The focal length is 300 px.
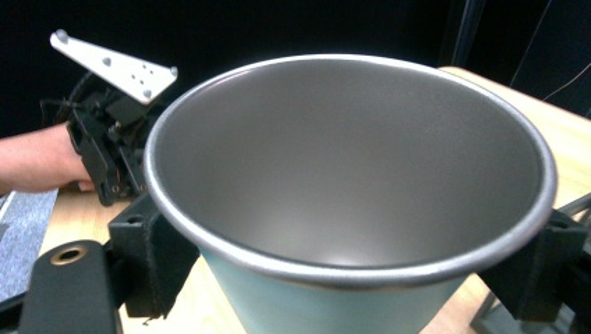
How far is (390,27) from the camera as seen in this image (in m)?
1.202

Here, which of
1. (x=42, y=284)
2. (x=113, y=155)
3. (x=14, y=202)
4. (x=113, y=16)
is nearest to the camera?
(x=42, y=284)

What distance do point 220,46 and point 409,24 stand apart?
2.638ft

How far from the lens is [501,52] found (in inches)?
46.66

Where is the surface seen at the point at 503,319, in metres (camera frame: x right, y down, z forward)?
(0.125, 0.092, 0.180)

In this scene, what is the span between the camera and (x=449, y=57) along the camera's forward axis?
4.237 feet

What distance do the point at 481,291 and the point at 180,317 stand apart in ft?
0.698

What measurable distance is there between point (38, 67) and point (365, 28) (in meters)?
1.013

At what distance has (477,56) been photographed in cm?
127.3

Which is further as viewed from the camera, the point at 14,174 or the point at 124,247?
the point at 14,174

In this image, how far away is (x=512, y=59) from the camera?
3.789 ft

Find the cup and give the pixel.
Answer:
[349,173]

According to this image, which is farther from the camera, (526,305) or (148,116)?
(148,116)

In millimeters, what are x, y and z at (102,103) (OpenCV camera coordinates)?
(-159, -52, 248)

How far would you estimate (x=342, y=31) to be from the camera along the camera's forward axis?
3.603 ft

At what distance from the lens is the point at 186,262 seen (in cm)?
8.1

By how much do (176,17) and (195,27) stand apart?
5.6 centimetres

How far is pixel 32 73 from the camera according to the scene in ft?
2.169
